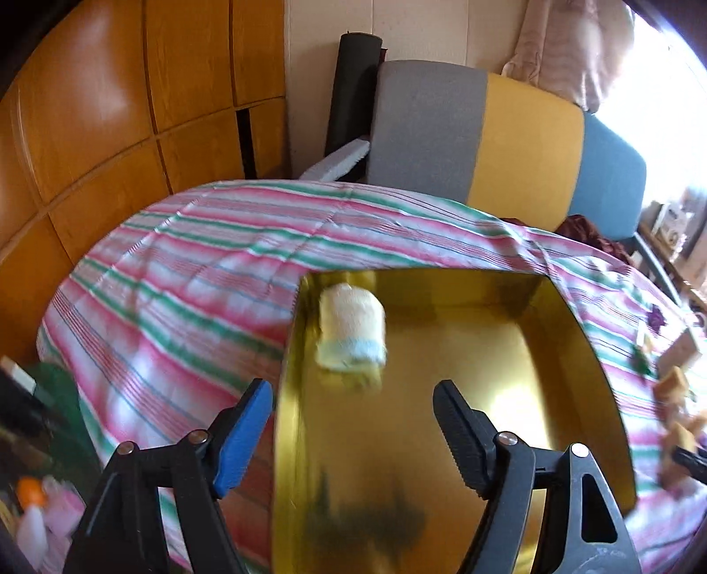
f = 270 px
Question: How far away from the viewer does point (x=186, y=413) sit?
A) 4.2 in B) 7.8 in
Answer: B

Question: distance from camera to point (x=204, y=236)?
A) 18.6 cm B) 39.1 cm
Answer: B

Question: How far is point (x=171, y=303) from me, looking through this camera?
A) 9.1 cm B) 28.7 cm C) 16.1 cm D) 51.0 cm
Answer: B

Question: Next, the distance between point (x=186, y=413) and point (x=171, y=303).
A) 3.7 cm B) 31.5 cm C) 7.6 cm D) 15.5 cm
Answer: D

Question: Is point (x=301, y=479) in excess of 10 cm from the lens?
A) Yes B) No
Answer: A

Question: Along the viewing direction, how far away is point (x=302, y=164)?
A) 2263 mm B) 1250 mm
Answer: B

